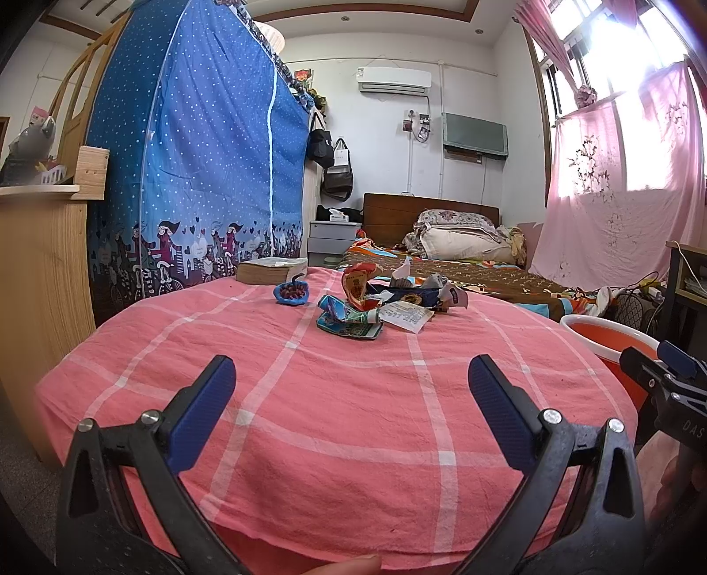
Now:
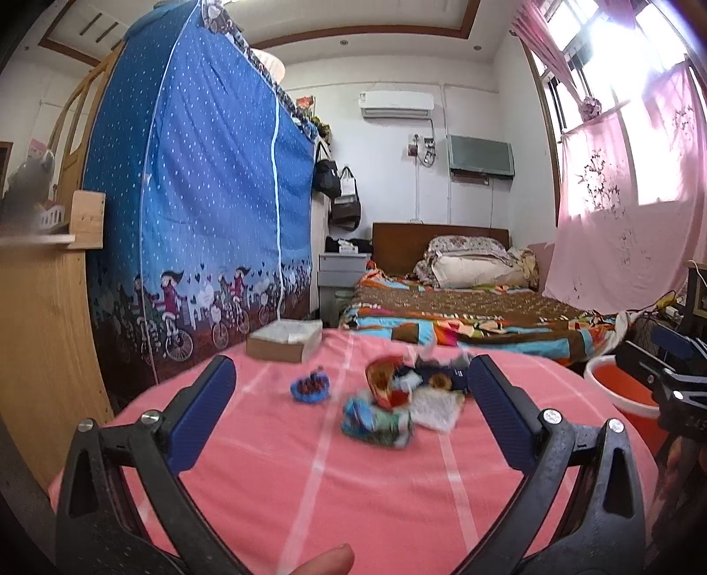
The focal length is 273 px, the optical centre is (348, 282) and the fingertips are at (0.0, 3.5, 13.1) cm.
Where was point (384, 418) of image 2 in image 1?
[356, 313]
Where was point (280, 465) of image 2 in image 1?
[258, 340]
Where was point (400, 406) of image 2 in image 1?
[371, 309]
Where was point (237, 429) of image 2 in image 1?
[222, 319]
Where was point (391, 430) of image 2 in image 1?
[361, 321]
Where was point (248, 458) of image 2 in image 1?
[230, 334]
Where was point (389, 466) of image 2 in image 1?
[358, 352]
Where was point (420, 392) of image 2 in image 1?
[392, 304]
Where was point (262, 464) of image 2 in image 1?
[241, 339]
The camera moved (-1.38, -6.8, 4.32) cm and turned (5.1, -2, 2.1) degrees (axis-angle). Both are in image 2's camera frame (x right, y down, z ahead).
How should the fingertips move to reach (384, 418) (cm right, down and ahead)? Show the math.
In image 1: (356, 313)
Lens distortion: too large to triangulate
Depth: about 22.4 cm
Right of the camera: about 3.3 cm
Down from the camera: about 12.3 cm
From the fingertips = (right, down, depth) - fingertips = (3.3, 12.3, 22.4) - (0.0, 3.5, 13.1) = (3.3, 8.8, 9.3) cm
Between the fingers? no
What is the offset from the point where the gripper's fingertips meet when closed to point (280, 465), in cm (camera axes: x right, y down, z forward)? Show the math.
In image 1: (258, 340)
Lens distortion: too large to triangulate
Depth: about 16.7 cm
Right of the camera: about -5.1 cm
Down from the camera: about 13.8 cm
From the fingertips = (right, down, depth) - fingertips = (-5.1, 13.8, 16.7) - (0.0, 3.5, 13.1) = (-5.1, 10.3, 3.6) cm
Between the fingers? no
